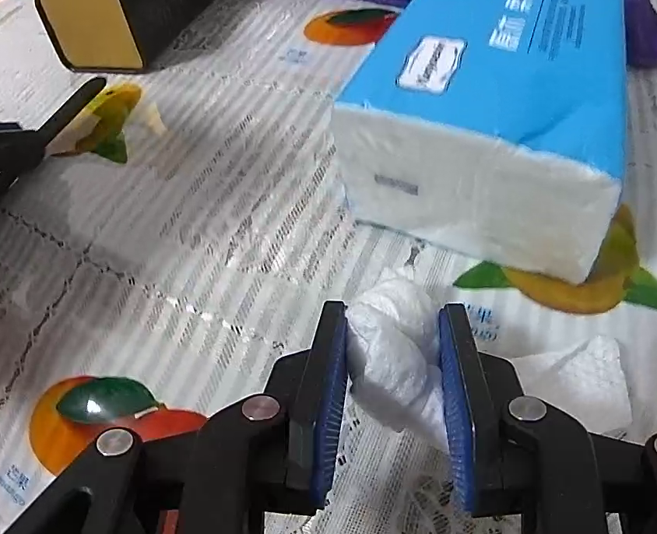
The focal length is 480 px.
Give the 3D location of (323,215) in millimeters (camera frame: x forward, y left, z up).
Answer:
(181, 2, 20)

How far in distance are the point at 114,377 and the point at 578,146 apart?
0.543 ft

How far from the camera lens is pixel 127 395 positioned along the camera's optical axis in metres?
0.151

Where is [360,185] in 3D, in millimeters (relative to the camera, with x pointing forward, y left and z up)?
(160, -11, 27)

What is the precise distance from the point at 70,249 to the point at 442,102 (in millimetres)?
162

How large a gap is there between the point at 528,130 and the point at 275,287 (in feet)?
0.319

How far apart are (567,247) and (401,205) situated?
0.057 metres

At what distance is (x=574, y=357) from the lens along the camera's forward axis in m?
0.123

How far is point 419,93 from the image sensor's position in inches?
5.06

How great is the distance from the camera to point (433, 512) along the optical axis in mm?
121

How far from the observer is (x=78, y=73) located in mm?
268

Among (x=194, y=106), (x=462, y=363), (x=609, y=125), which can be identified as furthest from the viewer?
(x=194, y=106)

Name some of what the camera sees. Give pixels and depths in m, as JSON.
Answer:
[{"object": "crumpled tissue", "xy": [396, 343], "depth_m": 0.105}]

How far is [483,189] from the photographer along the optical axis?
0.438 ft

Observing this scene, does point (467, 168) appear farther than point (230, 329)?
No

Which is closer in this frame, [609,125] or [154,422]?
[609,125]

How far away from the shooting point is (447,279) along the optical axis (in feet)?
0.523

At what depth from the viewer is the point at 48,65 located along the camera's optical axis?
11.05 inches
